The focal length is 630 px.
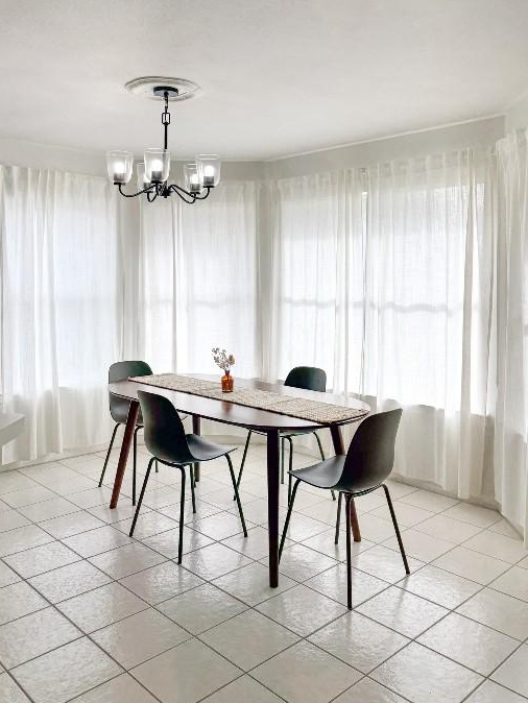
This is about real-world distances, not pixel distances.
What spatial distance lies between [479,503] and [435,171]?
2190mm

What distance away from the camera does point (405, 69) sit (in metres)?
3.03

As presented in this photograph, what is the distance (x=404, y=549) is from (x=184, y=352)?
2.79 metres

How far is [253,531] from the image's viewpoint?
12.1 feet

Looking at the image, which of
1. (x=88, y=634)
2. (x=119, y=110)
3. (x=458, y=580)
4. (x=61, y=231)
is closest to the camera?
(x=88, y=634)

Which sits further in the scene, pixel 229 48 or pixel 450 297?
pixel 450 297

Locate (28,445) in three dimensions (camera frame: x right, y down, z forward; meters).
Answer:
(-1.78, 0.72, 4.77)

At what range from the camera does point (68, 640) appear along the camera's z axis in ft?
8.31

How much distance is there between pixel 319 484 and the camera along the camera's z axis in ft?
9.99

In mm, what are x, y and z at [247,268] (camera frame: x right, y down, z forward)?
(-139, -711, 5462)

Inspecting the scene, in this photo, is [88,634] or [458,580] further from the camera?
[458,580]

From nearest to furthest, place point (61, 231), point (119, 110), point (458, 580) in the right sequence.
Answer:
1. point (458, 580)
2. point (119, 110)
3. point (61, 231)

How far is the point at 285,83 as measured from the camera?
10.6ft

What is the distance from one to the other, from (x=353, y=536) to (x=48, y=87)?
290 cm

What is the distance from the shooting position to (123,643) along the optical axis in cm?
252

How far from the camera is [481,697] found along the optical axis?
86.6 inches

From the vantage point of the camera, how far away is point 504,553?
339 centimetres

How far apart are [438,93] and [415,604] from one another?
2610 millimetres

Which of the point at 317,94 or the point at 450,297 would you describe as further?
the point at 450,297

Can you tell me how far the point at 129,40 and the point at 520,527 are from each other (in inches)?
127

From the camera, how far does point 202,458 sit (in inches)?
134

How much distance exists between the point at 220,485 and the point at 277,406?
1311mm

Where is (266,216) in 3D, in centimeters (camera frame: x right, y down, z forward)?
(2, -115, 542)
